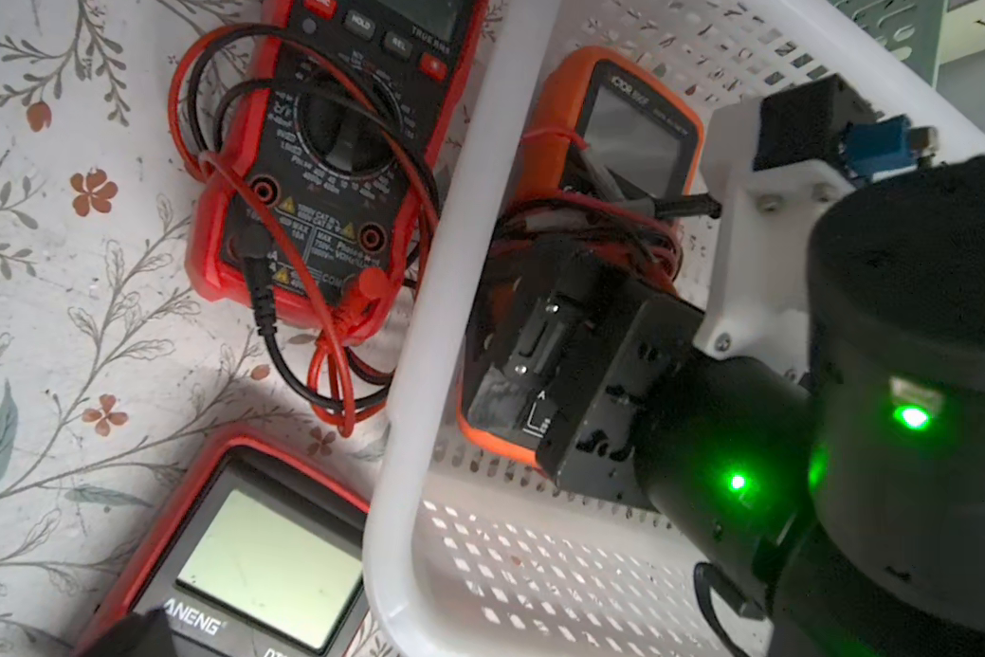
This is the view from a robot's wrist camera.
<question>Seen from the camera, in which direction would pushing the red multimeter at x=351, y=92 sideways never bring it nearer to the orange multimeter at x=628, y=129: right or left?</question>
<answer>Left</answer>
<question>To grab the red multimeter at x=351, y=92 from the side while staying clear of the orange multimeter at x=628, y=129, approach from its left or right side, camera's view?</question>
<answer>Left</answer>
